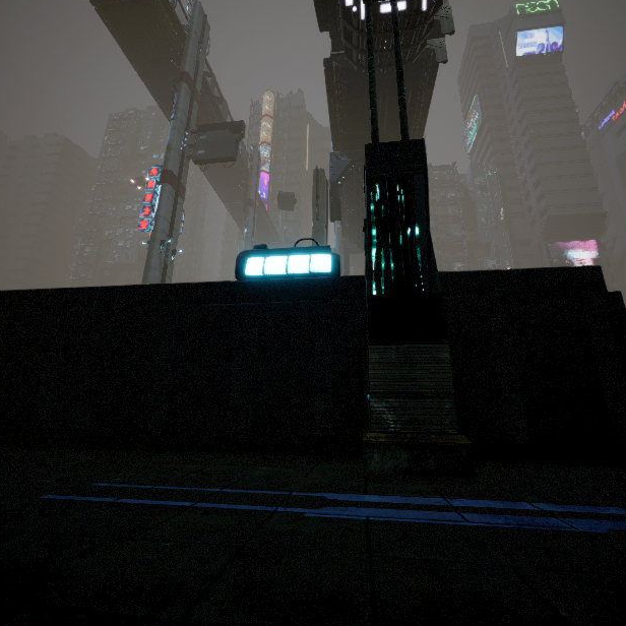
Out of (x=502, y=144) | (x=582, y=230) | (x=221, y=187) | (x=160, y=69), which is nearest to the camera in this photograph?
(x=160, y=69)

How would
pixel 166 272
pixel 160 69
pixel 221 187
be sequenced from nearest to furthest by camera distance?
pixel 166 272 < pixel 160 69 < pixel 221 187

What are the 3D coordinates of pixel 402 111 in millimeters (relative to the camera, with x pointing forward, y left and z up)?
(3543, -982, 2198)

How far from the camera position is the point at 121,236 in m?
70.8

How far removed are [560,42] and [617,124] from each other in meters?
26.3

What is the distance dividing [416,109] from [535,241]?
53.5 meters

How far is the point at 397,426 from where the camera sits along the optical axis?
8.13 ft

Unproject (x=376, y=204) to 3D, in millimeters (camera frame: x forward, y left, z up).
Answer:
(3429, -672, 1141)

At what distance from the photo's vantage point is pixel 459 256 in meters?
58.1

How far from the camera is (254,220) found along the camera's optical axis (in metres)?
39.7

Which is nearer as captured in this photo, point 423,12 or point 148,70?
point 423,12

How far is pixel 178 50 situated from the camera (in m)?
26.9

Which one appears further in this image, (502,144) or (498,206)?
(502,144)

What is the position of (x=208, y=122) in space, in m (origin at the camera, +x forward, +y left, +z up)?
(33.85, 10.78, 19.76)

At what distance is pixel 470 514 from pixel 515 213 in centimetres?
7554

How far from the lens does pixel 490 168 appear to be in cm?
6448

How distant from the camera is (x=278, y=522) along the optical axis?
1330mm

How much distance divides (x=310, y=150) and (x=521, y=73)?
147 feet

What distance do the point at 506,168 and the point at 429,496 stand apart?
80.6 metres

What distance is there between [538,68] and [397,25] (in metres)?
87.2

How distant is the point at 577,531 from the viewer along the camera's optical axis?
1.26 metres

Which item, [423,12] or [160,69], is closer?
[423,12]

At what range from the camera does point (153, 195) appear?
883 inches
